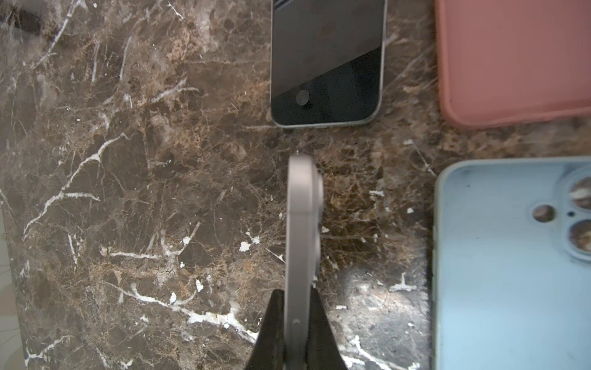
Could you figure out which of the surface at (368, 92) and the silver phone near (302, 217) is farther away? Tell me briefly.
The surface at (368, 92) is deeper.
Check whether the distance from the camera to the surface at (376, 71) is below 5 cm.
No
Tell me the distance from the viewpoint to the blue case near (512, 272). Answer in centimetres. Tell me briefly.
Looks like 10.2 cm.
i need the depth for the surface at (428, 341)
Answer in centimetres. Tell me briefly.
Close to 11.8 cm.
